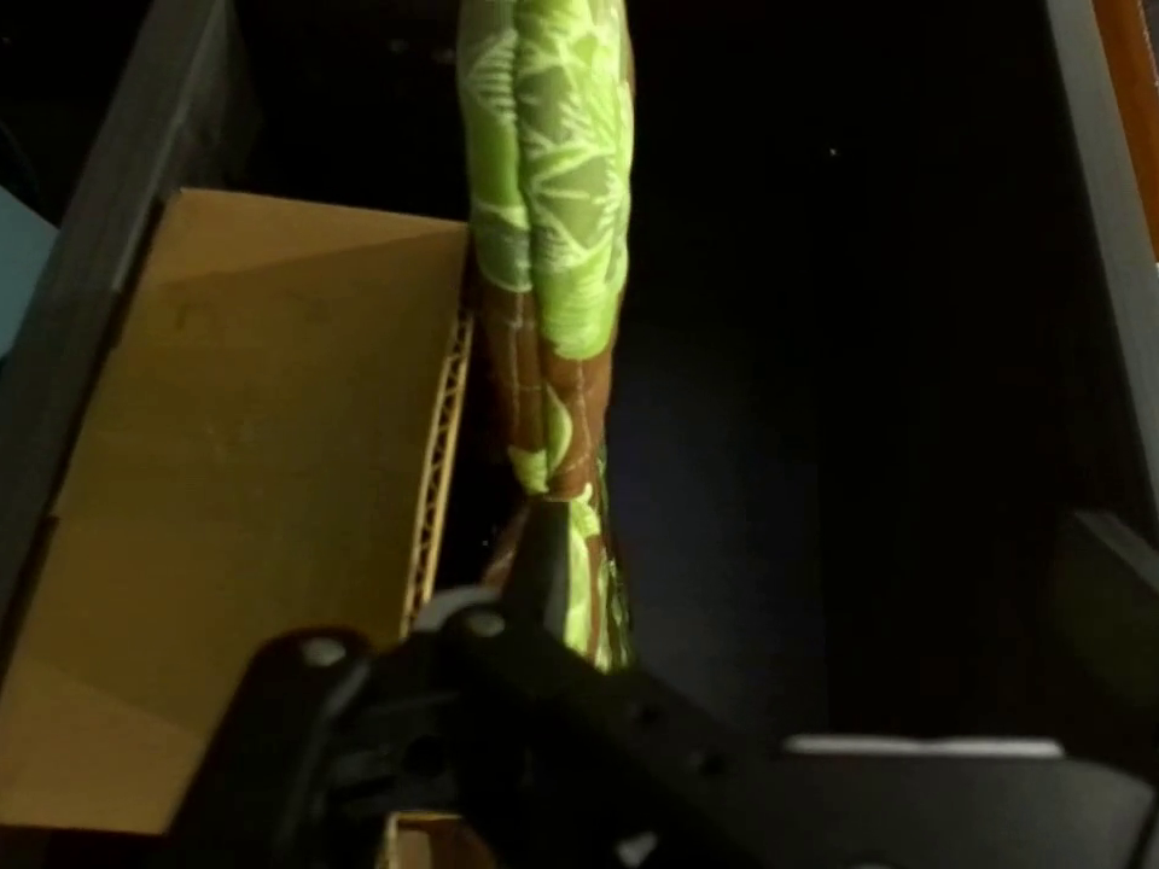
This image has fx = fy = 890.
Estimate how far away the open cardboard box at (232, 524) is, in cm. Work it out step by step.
Real size ≈ 11.3 cm
Edges: (65, 473), (430, 585)
Apparent size = √((430 − 65)² + (585 − 473)²) = 382 px
Depth = focal length × real size / apparent size = 890 × 11.3 / 382 = 26.3 cm
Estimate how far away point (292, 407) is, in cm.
25.8
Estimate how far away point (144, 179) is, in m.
0.318
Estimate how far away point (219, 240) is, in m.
0.279
